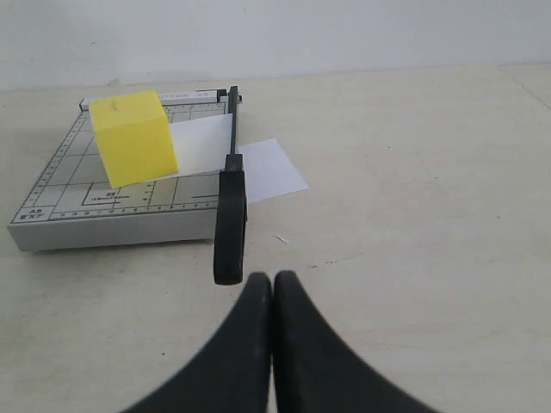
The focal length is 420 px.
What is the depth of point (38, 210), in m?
0.36
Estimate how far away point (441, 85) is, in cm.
61.5
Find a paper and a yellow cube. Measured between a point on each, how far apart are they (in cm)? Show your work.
Paper: pixel (272, 176), depth ≈ 45.3 cm
Yellow cube: pixel (129, 122), depth ≈ 35.6 cm
Gap in the image plane ≈ 12.6 cm
Depth gap = 45.3 - 35.6 = 9.7 cm
Straight-line distance = sqrt(gap in the image plane^2 + depth gap^2) = sqrt(12.6^2 + 9.7^2) = 15.9 cm
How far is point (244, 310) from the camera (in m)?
0.09
